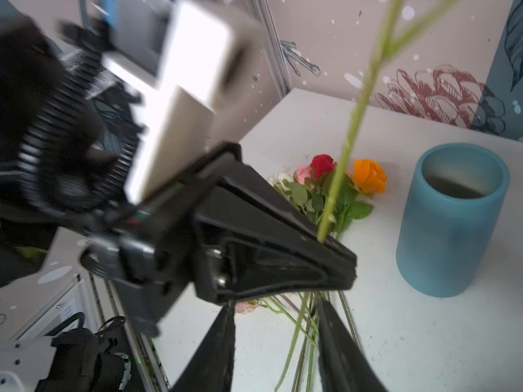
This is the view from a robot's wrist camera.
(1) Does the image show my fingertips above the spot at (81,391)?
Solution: yes
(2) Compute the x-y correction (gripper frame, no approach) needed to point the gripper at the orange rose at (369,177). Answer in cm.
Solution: right by 18, down by 11
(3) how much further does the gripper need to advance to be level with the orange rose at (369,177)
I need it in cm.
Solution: 34
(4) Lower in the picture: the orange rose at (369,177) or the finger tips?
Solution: the finger tips
